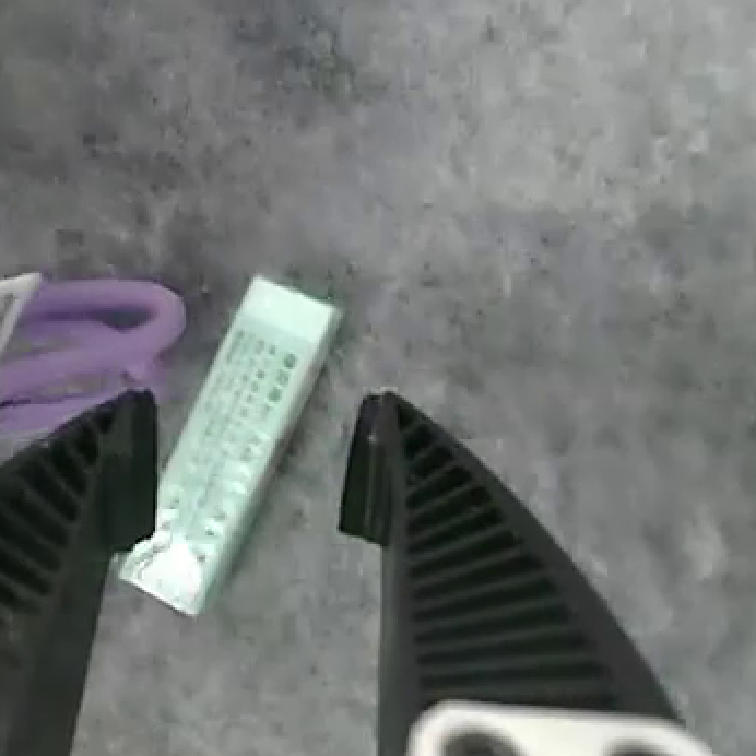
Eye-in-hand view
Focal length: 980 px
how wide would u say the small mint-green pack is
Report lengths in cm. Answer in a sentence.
Side to side, the width of the small mint-green pack is about 1.7 centimeters.
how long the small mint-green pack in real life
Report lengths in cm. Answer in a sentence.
Based on the photo, the length of the small mint-green pack is estimated at 5.9 centimeters.
